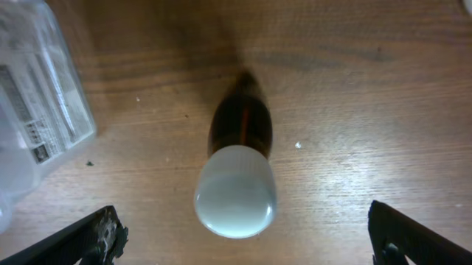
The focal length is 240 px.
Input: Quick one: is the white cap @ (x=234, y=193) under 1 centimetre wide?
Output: no
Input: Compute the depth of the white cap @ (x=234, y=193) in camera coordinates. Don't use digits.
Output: eight centimetres
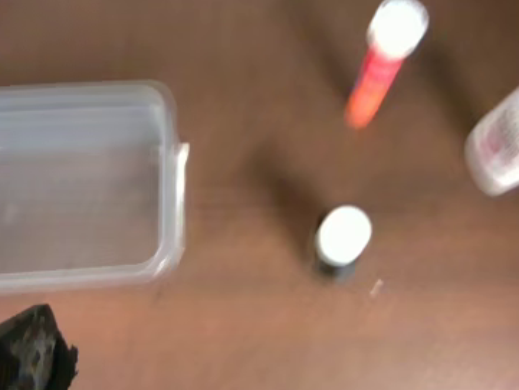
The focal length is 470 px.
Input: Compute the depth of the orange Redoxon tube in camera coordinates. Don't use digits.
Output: thirty-one centimetres
